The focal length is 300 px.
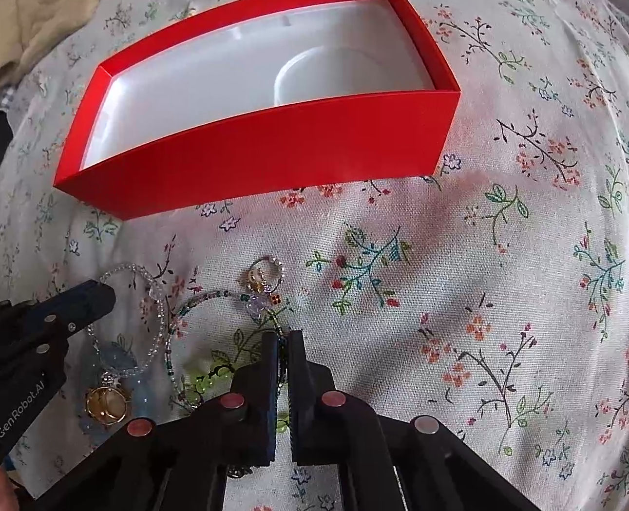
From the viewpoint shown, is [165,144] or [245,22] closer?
[165,144]

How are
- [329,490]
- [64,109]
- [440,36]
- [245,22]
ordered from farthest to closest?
1. [64,109]
2. [440,36]
3. [245,22]
4. [329,490]

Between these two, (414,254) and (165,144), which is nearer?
(165,144)

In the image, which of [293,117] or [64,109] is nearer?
[293,117]

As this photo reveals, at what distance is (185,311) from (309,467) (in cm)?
9.5

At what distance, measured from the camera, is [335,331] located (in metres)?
0.120

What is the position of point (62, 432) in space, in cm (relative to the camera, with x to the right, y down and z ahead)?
(-17.6, 12.7, 12.7)

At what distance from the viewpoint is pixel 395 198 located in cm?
13.2

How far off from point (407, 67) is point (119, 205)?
156 millimetres

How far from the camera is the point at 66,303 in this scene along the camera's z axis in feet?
0.378

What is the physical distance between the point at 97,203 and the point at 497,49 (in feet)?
0.861

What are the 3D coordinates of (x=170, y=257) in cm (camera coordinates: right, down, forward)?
(-7.3, 0.1, 14.1)

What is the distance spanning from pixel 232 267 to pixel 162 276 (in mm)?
41

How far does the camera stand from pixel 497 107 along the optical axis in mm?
128

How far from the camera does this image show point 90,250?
0.154 m

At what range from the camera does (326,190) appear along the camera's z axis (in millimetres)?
137

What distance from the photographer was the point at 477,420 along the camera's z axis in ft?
0.322

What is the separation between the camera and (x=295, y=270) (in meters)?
0.130

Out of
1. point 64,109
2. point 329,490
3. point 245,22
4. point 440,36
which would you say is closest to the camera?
point 329,490

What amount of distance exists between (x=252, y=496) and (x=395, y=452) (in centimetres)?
9.7

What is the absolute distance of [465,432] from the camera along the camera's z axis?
9.8 centimetres

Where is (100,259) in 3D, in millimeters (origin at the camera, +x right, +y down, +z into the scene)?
(-133, 2, 153)

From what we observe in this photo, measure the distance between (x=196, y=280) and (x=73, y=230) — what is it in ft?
0.369
